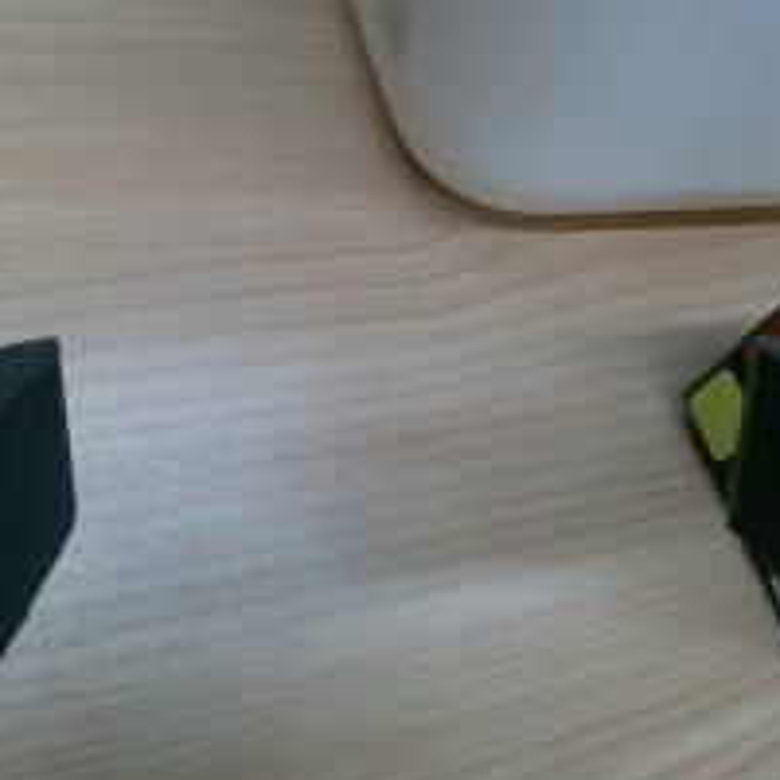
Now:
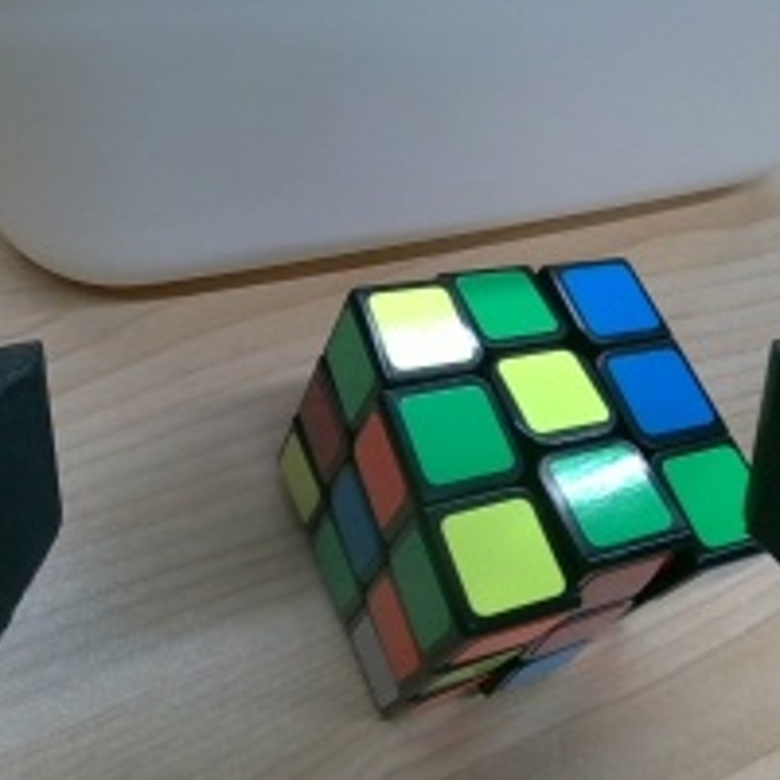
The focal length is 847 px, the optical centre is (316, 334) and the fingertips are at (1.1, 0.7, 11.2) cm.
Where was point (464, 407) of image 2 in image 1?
out of view
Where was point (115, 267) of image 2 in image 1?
[521, 195]
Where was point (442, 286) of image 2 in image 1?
out of view
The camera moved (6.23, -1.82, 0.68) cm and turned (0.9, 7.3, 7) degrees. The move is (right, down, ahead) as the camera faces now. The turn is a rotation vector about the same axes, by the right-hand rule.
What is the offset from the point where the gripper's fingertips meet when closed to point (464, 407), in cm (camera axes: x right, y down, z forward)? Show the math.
Same point in image 1: out of view, so can't triangulate
Depth ~ 12.7 cm
Right of the camera = (x - centre x) * depth / focal length = (464 - 316) * 12.7 / 847 = 2.2 cm
Down from the camera = (y - centre y) * depth / focal length = (407 - 334) * 12.7 / 847 = 1.1 cm
From the fingertips = (right, down, depth) - fingertips = (2.2, 1.1, 12.7) - (1.1, 0.7, 11.2) = (1.1, 0.4, 1.5) cm
Between the fingers? maybe
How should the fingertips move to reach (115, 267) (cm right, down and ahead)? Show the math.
Same point in image 1: (521, 195)
Lens distortion: small
Without the rotation = (521, 195) rotated by (-0.9, -7.3, -7) degrees = (392, 194)
Disparity in x = 392 - 115 = 277 px
Pixels from centre = 392 - 316 = 76 px
Depth = (focal length * move right - pixels from centre * move ahead) / disparity = (847 * 6.23 - 76 * 0.68) / 277 = (5276.81 - 51.68) / 277 = 5225.13 / 277 = 18.9 cm
Right of the camera = (x - centre x) * depth / focal length = (115 - 316) * 18.9 / 847 = -4.5 cm
Down from the camera = (y - centre y) * depth / focal length = (267 - 334) * 18.9 / 847 = -1.5 cm
From the fingertips = (right, down, depth) - fingertips = (-4.5, -1.5, 18.9) - (1.1, 0.7, 11.2) = (-5.6, -2.2, 7.7) cm
Between the fingers? no
